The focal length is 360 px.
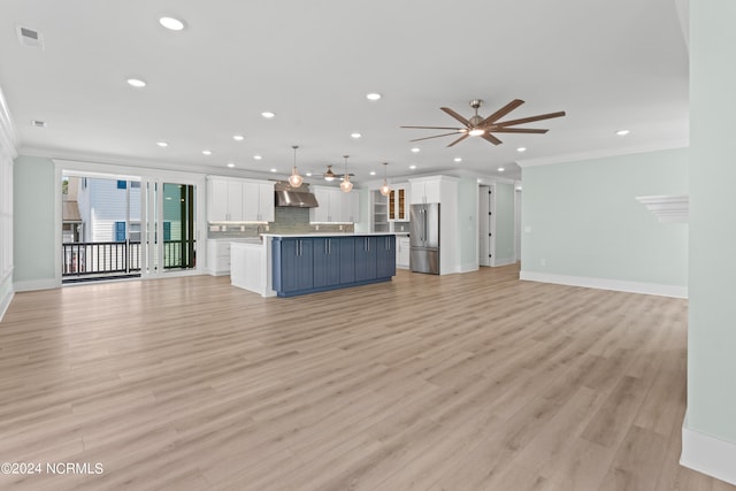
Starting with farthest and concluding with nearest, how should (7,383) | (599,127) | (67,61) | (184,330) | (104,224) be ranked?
(104,224) → (599,127) → (184,330) → (67,61) → (7,383)

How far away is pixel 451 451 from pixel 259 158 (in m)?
7.08

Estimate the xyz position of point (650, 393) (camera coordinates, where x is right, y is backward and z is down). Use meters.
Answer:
(2.02, -2.61, 1.06)

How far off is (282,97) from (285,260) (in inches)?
110

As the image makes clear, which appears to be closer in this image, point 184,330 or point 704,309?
point 704,309

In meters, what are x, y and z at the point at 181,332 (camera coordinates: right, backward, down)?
(-2.07, -4.04, 0.97)

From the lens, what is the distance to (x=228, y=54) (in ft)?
10.2

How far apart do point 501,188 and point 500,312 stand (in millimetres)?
6840

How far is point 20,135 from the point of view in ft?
19.0

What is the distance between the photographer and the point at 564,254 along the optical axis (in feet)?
24.7

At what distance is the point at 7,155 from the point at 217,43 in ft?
16.8

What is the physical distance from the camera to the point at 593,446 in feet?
6.45

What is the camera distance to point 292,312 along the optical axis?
5047 mm

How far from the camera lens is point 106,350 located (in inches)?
137

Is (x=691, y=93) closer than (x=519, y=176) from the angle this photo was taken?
Yes

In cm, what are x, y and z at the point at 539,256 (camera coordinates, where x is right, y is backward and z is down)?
(372, -790, 25)

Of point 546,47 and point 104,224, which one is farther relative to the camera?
point 104,224

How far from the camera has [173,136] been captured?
19.3 ft

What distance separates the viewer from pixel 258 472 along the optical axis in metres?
1.74

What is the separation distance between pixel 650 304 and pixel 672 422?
4268 mm

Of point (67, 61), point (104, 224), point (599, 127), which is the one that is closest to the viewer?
point (67, 61)

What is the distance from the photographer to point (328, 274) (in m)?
6.72

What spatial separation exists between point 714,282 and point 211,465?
2.58 m
